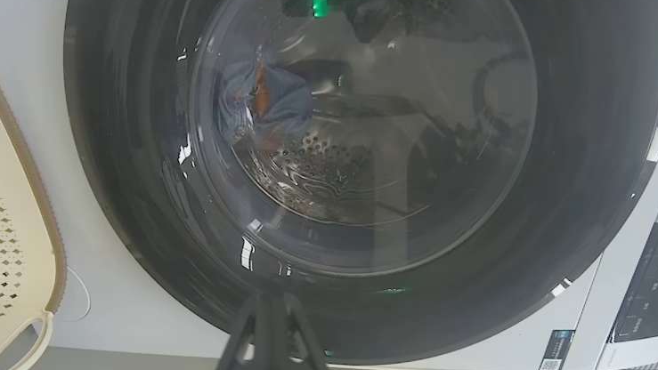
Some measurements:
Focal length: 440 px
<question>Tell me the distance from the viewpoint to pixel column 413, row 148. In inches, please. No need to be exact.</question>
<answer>16 in.</answer>
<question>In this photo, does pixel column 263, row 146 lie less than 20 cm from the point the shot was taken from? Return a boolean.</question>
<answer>False</answer>
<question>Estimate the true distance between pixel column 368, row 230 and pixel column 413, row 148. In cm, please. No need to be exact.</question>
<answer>9 cm.</answer>
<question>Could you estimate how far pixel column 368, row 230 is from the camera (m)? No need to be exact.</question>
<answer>0.43 m.</answer>
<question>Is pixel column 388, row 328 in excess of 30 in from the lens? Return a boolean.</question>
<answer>False</answer>
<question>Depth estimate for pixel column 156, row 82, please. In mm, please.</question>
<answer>344 mm.</answer>
